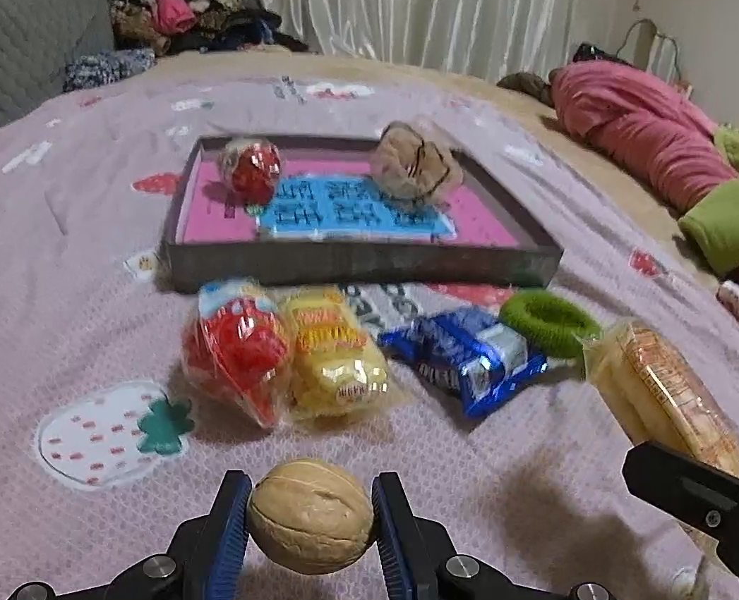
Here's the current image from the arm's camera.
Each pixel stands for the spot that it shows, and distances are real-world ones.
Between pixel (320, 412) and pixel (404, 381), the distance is 6 centimeters.
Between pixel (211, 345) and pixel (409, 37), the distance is 276 centimeters.
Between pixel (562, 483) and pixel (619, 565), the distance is 5 centimeters.
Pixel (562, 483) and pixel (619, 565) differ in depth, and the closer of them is pixel (619, 565).
